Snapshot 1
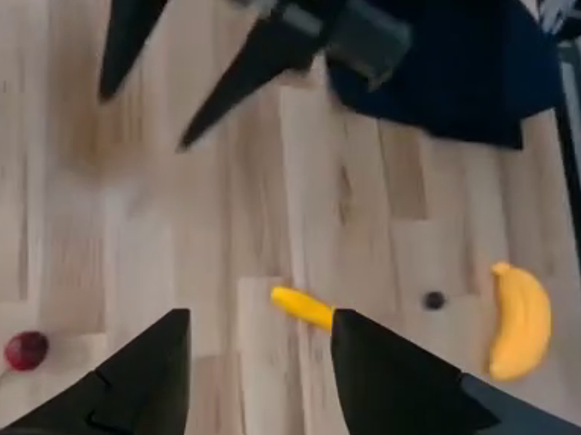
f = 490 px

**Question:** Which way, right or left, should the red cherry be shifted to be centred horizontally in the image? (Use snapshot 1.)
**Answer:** right

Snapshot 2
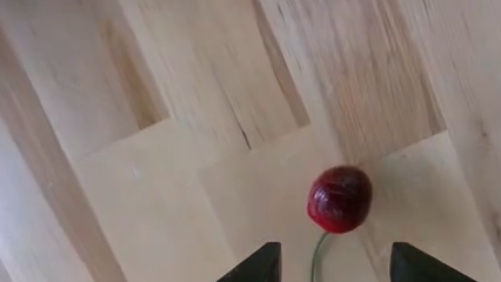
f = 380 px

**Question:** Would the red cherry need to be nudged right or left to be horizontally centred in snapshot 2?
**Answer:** left

